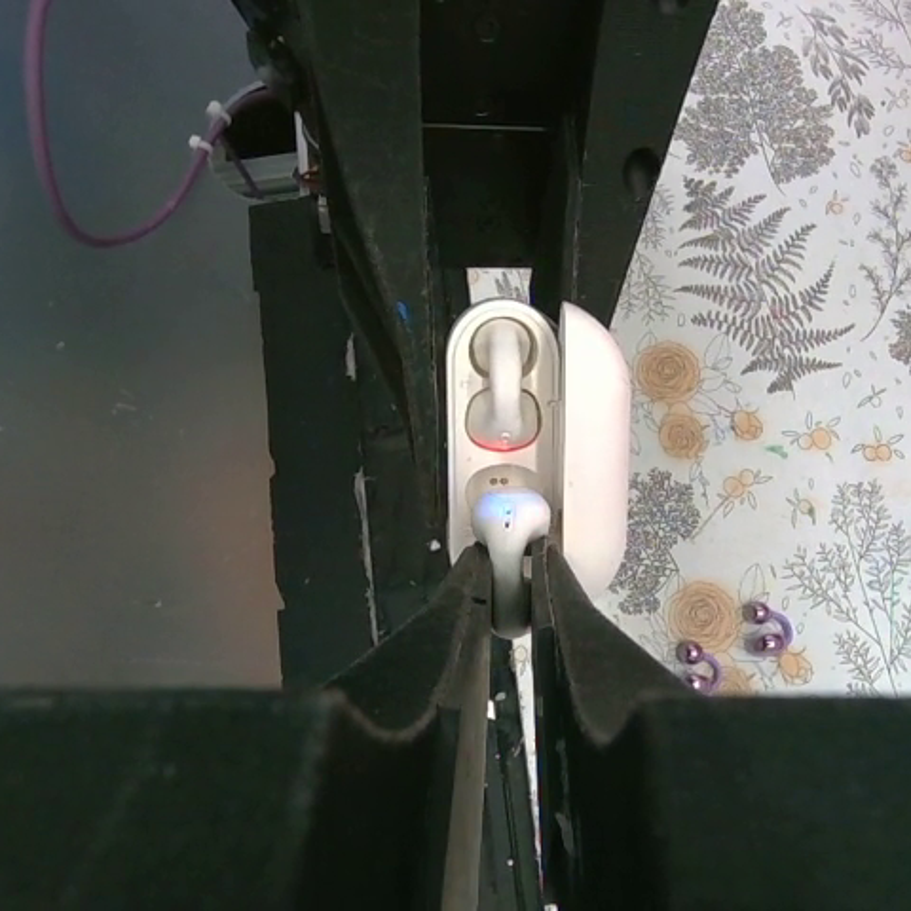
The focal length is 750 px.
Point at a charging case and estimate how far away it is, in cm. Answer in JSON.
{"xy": [577, 378], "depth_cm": 14.6}
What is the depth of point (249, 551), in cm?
43.9
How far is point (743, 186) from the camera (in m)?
0.484
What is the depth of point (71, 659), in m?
0.429
